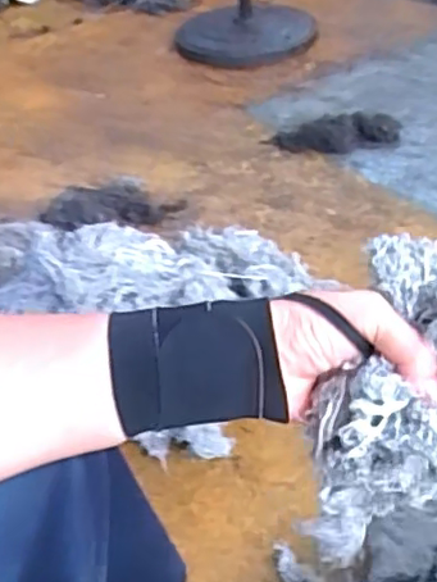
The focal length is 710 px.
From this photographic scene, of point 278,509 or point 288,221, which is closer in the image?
point 278,509

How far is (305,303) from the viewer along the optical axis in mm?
367

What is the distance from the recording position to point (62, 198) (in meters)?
1.42

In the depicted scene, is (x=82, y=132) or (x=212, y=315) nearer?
(x=212, y=315)

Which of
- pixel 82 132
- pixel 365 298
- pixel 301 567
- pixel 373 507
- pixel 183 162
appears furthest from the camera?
pixel 82 132

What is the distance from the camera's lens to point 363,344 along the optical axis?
0.36 m

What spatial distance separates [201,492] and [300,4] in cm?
191.4

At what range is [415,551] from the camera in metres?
0.73

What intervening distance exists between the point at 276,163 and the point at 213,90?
1.533ft

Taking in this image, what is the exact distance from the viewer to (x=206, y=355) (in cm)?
35.9

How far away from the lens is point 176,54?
6.640 feet

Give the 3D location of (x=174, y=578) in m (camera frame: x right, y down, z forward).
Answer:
(-0.033, 0.233, 0.625)

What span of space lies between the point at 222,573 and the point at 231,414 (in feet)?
1.72

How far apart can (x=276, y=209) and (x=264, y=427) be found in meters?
0.52

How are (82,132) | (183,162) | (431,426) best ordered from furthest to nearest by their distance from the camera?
(82,132) > (183,162) > (431,426)

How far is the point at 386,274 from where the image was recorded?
1.202ft

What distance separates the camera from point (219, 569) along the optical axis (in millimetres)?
844

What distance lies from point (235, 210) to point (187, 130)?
1.231 feet

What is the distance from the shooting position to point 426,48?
179.7 centimetres

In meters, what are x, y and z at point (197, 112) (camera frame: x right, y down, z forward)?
(-0.051, -0.443, 1.748)

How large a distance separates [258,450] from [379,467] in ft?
2.07

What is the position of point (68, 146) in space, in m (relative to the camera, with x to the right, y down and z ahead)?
(-0.354, -0.346, 1.726)
